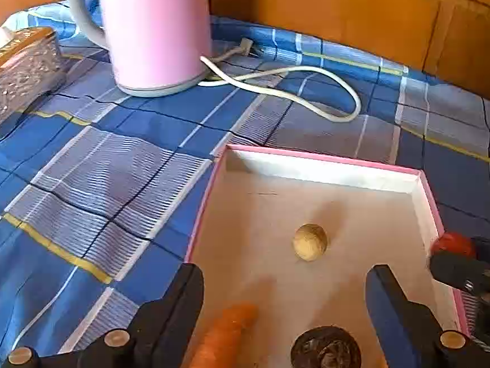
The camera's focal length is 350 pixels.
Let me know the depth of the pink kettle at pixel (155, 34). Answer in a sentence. The pink kettle at pixel (155, 34) lies at roughly 37 cm from the camera.
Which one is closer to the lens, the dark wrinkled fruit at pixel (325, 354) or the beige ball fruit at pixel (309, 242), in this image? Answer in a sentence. Between the beige ball fruit at pixel (309, 242) and the dark wrinkled fruit at pixel (325, 354), the nearer to the camera turns out to be the dark wrinkled fruit.
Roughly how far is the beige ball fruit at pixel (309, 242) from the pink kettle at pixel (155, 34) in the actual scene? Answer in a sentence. The Euclidean distance from the beige ball fruit at pixel (309, 242) to the pink kettle at pixel (155, 34) measures 30 cm.
